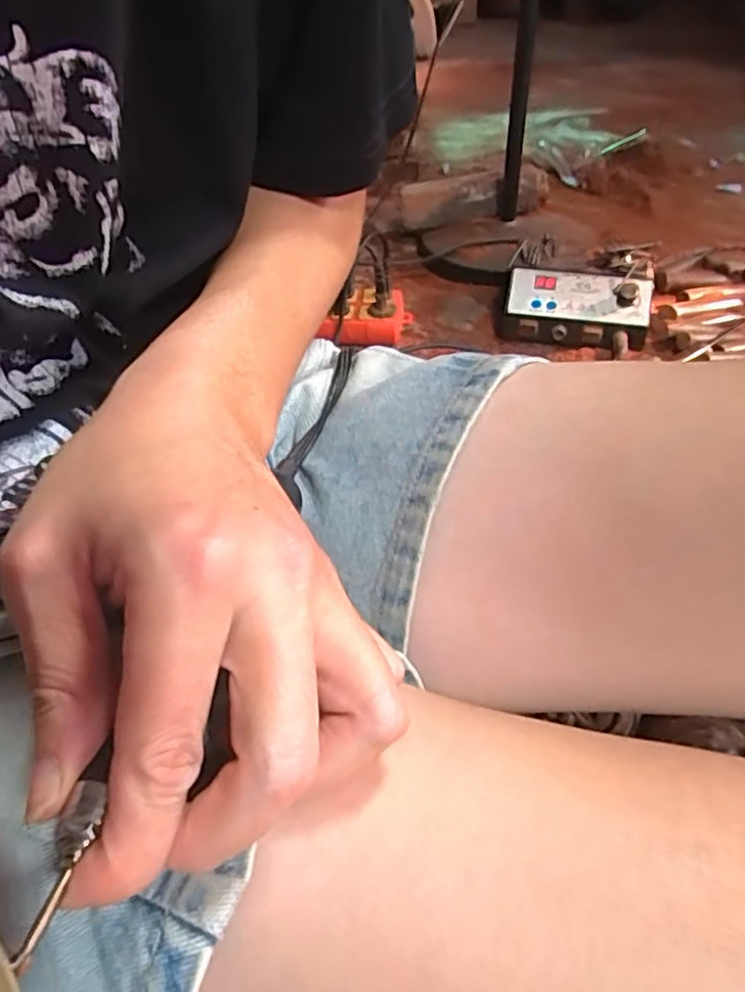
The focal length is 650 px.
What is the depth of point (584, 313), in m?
0.803
